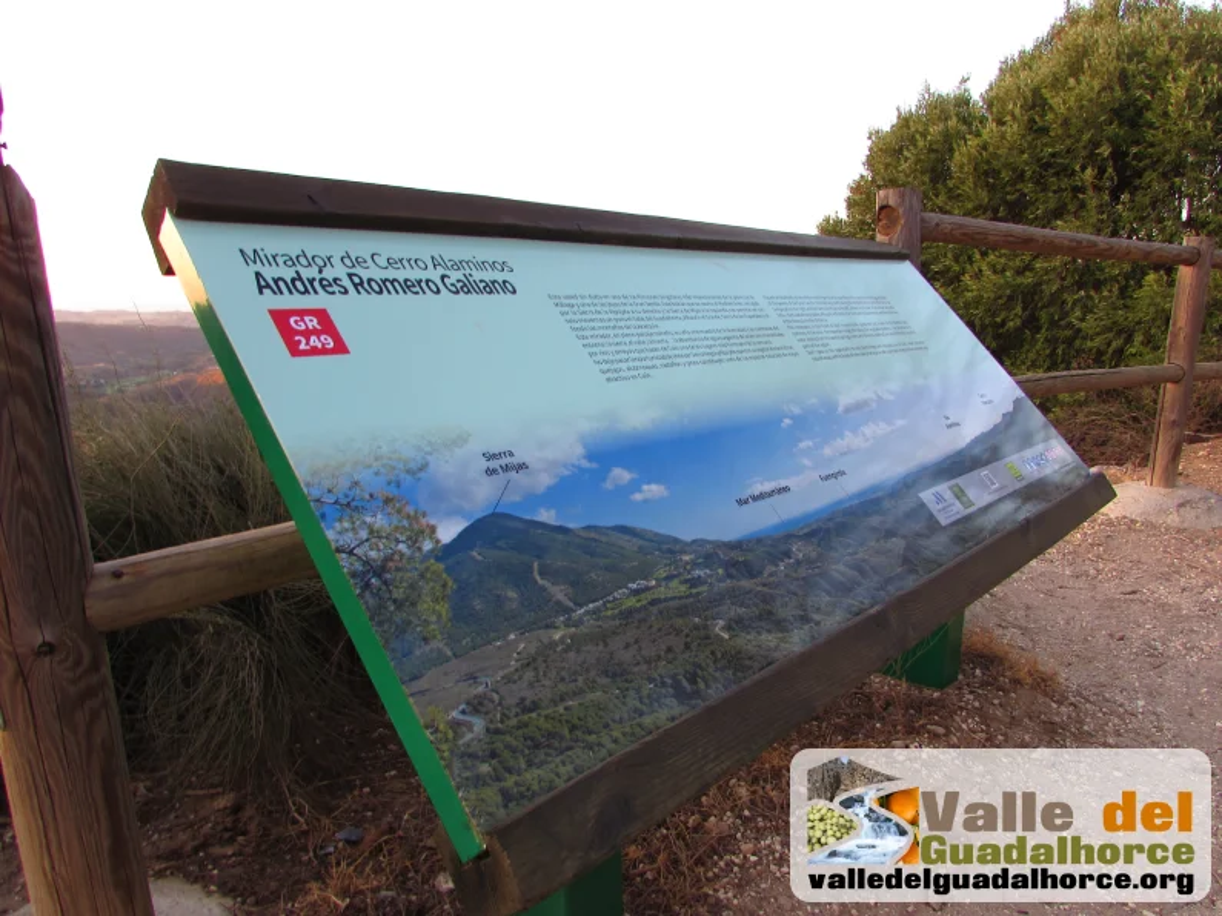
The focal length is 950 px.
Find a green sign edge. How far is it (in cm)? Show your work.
Pixel: (343, 597)
Edges: (200, 278), (472, 855)
Size in pixels = sqrt((472 - 200)^2 + (855 - 278)^2) = 638 px
Physical size ≈ 69.0 cm
Depth = focal length * physical size / size in pixels = 950 * 69.0 / 638 = 102.7 cm
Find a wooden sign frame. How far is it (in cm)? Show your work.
Pixel: (720, 721)
Edges: (358, 183), (781, 736)
Size in pixels = sqrt((781 - 358)^2 + (736 - 183)^2) = 696 px
Physical size ≈ 93.1 cm
Depth = focal length * physical size / size in pixels = 950 * 93.1 / 696 = 127.1 cm
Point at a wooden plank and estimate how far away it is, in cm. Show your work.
Pixel: (444, 215)
Edges: (149, 191), (899, 252)
Size in pixels = sqrt((899 - 149)^2 + (252 - 191)^2) = 752 px
Physical size ≈ 105.8 cm
Depth = focal length * physical size / size in pixels = 950 * 105.8 / 752 = 133.7 cm
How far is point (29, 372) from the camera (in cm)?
121.5
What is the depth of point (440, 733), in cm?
102.6
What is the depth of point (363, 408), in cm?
112.5
